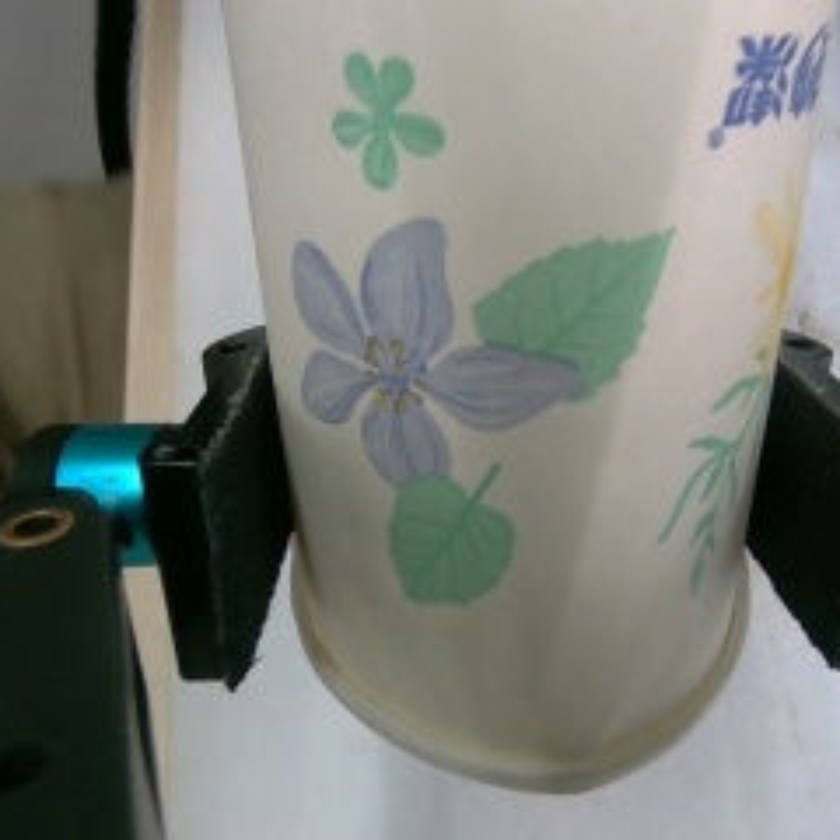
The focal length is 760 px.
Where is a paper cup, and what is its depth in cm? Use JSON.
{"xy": [526, 159], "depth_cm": 6.1}
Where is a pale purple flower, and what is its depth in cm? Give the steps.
Pixel: (491, 383)
Endpoints: (303, 243), (479, 429)
Size in pixels = sqrt((479 - 303)^2 + (429 - 243)^2) = 256 px
Physical size: about 2.4 cm
Distance = focal length * physical size / size in pixels = 760 * 2.4 / 256 = 7.1 cm
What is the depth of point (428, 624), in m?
0.086
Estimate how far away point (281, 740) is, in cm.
17.0
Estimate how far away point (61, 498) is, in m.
0.075
